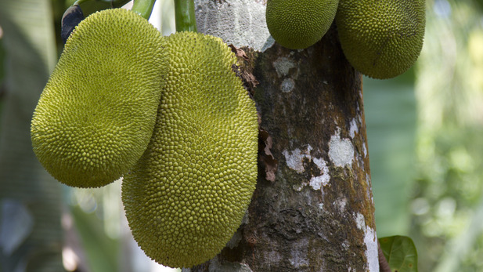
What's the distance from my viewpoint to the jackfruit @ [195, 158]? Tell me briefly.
Around 111.9 cm.
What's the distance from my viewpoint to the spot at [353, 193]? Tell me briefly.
Around 126.4 cm.
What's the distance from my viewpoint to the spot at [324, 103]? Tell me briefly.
Around 128.2 cm.
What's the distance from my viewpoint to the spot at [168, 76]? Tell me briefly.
Around 118.4 cm.
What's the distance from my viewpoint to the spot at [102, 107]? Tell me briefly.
Around 108.5 cm.
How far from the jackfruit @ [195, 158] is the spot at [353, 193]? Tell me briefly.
Approximately 28.3 cm.
